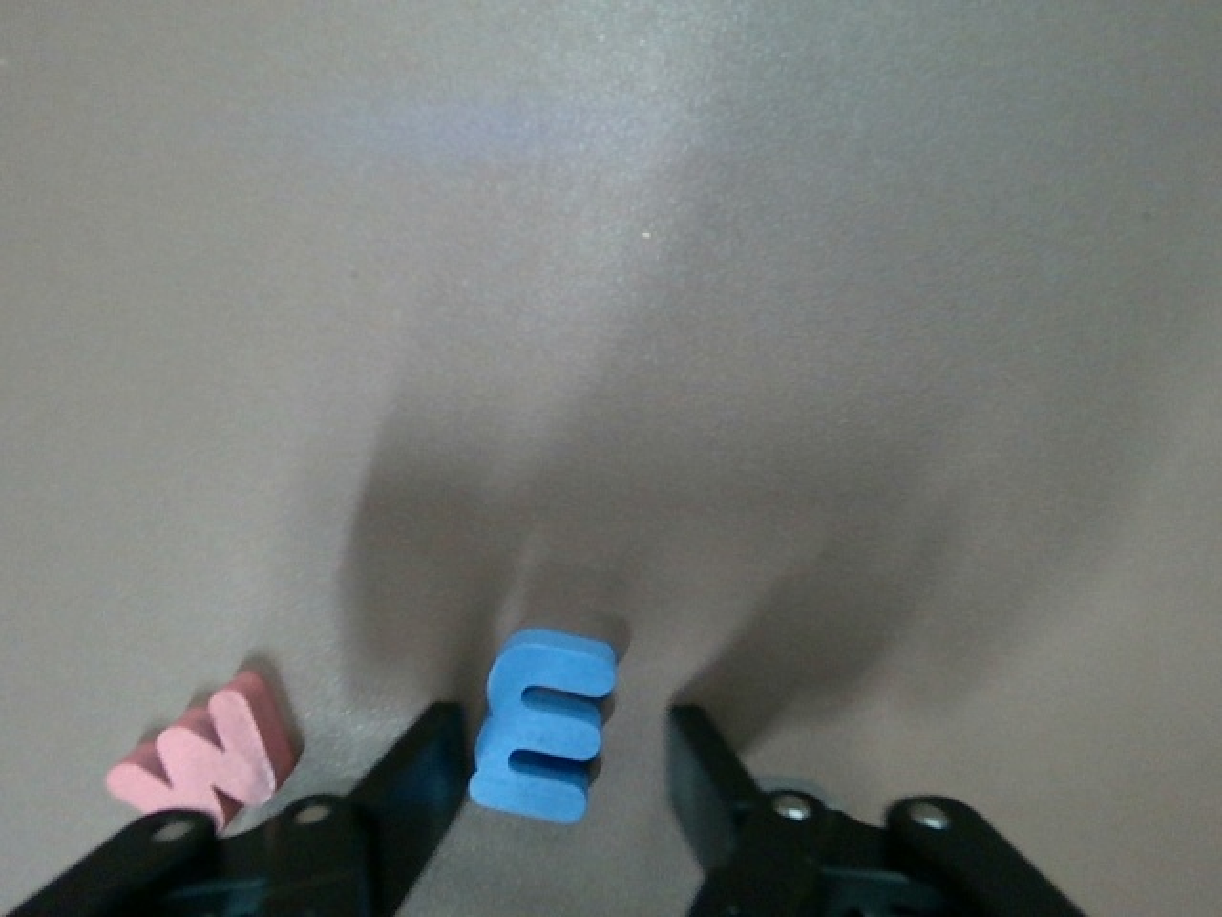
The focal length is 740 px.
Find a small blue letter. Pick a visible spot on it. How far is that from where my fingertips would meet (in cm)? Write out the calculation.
Where the fingertips would meet: at (566, 730), depth ~ 16.4 cm
Small blue letter: at (541, 736), depth ~ 14.3 cm
Forward = object depth - fingertip depth = 14.3 - 16.4 = -2.1 cm
Right of the fingertips ~ -0.4 cm
Down from the fingertips ~ -0.6 cm
Straight-line distance = sqrt(forward**2 + right**2 + down**2) = sqrt((-2.1)**2 + (-0.4)**2 + (-0.6)**2) = 2.2 cm
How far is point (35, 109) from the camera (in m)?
0.134
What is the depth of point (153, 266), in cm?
13.8
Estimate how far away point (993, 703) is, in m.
0.148
